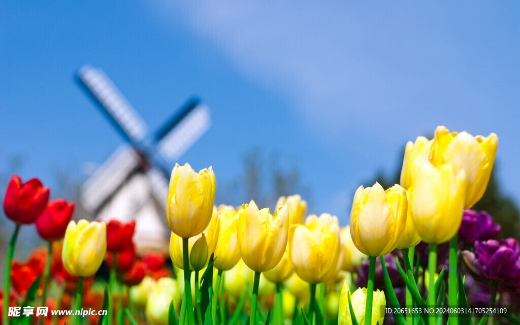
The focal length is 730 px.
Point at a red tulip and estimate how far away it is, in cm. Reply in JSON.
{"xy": [25, 200], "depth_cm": 92.4}
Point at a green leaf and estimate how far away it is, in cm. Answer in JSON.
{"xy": [206, 287], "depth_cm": 68.6}
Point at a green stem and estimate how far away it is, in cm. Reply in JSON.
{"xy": [222, 301], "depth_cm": 80.7}
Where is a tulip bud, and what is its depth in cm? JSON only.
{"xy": [437, 202], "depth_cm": 56.9}
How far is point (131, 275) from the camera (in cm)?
108.7
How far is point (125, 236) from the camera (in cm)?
99.9
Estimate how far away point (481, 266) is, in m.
0.806
